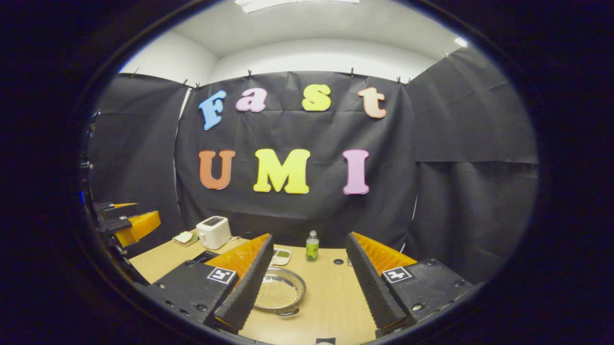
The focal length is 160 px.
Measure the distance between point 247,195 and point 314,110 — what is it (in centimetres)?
78.5

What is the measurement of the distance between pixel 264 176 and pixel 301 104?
60.4 cm

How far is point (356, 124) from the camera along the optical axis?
2.993ft

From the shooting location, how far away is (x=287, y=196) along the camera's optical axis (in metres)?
0.955

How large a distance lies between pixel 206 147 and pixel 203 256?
85.0 cm

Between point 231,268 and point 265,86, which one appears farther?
point 265,86

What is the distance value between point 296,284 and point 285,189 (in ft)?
2.069

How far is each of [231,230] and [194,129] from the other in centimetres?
94.9

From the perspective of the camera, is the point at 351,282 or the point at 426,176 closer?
the point at 351,282

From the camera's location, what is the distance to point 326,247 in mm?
945

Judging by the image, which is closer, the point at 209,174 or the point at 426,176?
the point at 426,176

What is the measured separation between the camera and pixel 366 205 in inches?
36.43

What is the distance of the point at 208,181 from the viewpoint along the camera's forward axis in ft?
3.104

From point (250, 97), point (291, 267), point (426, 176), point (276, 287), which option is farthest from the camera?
point (250, 97)

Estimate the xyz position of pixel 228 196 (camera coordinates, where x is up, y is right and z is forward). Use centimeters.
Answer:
(-15.8, -54.6, 94.8)

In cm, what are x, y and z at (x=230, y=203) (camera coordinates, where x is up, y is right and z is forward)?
(-21.1, -53.7, 94.8)

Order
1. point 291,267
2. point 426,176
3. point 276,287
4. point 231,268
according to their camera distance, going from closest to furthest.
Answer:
point 231,268 < point 276,287 < point 291,267 < point 426,176

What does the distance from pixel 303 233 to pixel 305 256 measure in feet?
0.704

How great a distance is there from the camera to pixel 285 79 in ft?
3.050

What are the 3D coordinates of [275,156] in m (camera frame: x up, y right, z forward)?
(0.141, -0.208, 0.958)

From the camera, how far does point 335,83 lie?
36.42 inches

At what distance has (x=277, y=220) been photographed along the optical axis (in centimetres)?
94.3

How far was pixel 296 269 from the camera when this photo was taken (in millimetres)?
619
